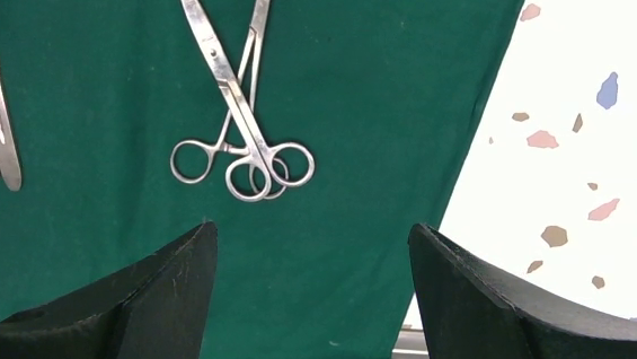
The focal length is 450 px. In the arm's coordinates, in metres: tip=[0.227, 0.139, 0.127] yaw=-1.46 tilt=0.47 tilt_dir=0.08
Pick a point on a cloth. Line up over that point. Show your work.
Cloth: at (375, 72)
Going straight down, the gripper lands at: (311, 132)
Gap right in the image: about 0.036 m
Gap up in the image: about 0.034 m
Image right, in the arm's axes = (cos(yaw), sin(yaw)) = (cos(-1.46), sin(-1.46)) = (0.111, -0.994)
Image up, in the arm's axes = (-sin(yaw), cos(yaw)) = (0.994, 0.111)
Move = gap right * image right + gap up * image up = 0.036 * (0.111, -0.994) + 0.034 * (0.994, 0.111) = (0.038, -0.032) m
Goal = tip + move = (0.227, 0.139) + (0.038, -0.032) = (0.265, 0.107) m
Distance to move = sqrt(0.038^2 + (-0.032)^2) = 0.050 m
Lined up before moving (within 0.02 m)? 0.050 >= 0.02, so no
